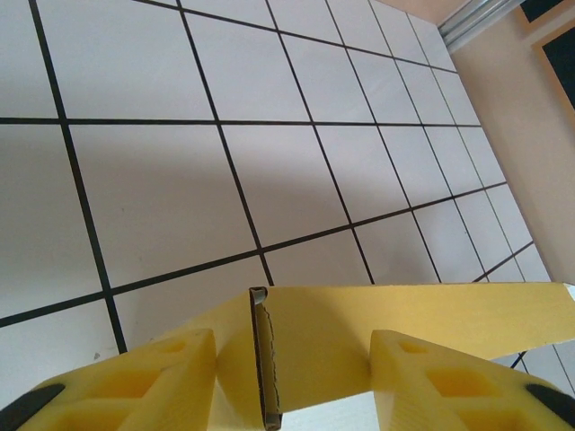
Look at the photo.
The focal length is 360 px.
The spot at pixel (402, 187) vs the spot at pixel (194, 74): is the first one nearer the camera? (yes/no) No.
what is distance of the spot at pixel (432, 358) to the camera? 74mm.
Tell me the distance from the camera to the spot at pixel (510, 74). 572mm.
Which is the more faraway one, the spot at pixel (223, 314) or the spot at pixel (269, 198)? The spot at pixel (269, 198).
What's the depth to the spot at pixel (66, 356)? 165mm.
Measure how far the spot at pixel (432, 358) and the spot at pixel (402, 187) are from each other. 326mm.
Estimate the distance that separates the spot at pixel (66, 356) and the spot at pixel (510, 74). 689mm.
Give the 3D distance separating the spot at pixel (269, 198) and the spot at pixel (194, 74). 109mm.
